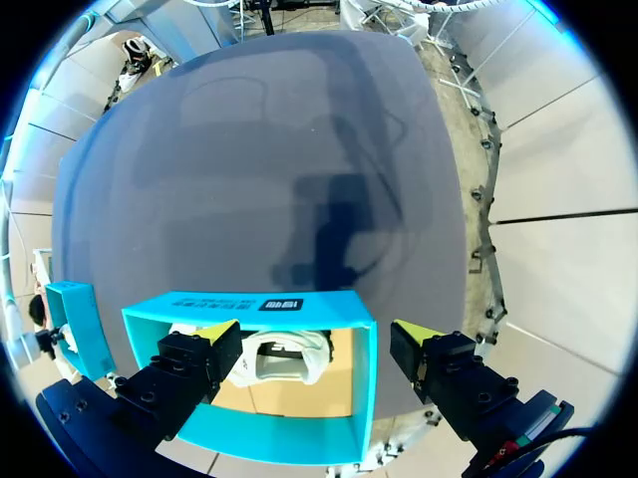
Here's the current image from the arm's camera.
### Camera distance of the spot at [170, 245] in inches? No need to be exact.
14 inches

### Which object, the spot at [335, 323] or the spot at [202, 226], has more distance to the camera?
The spot at [202, 226]

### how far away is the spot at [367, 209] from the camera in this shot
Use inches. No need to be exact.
14 inches

